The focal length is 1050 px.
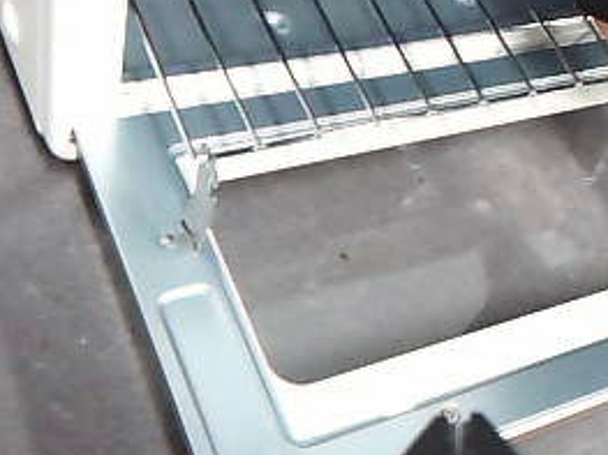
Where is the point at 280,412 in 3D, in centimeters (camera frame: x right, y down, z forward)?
(-0.7, 6.0, 34.6)

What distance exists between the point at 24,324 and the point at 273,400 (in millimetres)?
101

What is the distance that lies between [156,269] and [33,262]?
0.06m

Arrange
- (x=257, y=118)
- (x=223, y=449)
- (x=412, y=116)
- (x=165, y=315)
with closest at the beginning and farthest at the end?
(x=223, y=449) → (x=165, y=315) → (x=257, y=118) → (x=412, y=116)

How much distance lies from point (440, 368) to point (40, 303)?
0.15 meters

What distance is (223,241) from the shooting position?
428 millimetres

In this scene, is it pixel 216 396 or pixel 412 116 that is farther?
pixel 412 116

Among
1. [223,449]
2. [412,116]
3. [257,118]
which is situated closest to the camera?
[223,449]

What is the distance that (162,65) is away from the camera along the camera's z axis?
42.2cm

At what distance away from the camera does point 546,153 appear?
0.49 m

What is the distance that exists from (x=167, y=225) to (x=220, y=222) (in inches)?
2.18

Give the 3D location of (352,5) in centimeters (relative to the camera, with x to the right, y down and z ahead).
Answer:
(2.3, -10.4, 49.2)

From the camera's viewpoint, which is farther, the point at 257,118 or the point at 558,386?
the point at 257,118

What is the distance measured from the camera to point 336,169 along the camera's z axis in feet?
1.50

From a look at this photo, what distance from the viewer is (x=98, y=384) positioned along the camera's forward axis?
384 millimetres

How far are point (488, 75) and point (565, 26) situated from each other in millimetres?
55

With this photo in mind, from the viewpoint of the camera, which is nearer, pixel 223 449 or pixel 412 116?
pixel 223 449

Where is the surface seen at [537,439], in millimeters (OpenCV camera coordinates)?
(91, 84, 405)

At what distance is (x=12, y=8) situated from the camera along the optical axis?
392 mm

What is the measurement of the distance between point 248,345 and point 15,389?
0.08 meters

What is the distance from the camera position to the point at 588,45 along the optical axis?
49.1 centimetres

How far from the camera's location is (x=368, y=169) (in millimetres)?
462

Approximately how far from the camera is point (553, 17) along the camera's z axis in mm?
503
